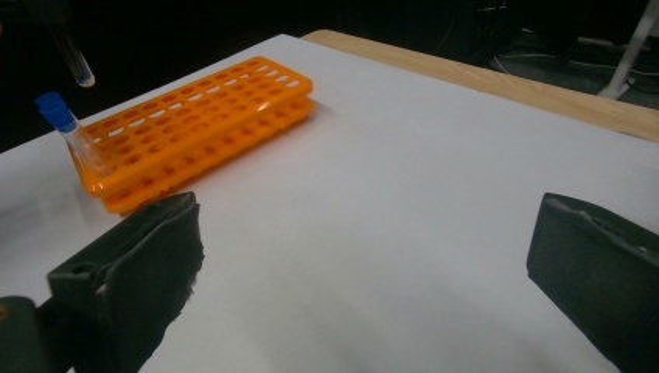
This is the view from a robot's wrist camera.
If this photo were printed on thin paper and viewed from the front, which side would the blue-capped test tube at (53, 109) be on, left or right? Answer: left
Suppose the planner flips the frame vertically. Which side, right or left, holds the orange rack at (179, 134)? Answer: left
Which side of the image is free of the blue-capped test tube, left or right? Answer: right
